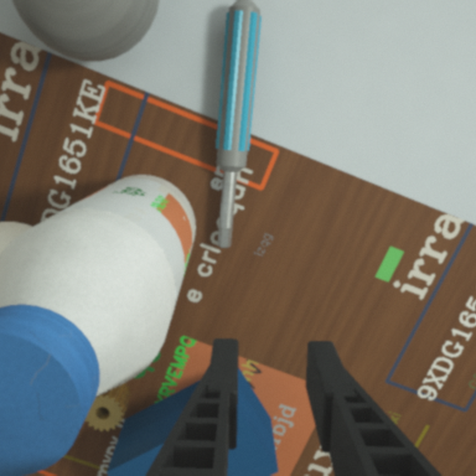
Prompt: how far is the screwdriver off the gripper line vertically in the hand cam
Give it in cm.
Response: Up: 8.2 cm.

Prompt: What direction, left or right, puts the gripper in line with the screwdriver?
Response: Left.

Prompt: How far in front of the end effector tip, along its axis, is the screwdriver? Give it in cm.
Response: 7.9 cm.

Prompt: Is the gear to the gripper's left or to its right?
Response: Left.

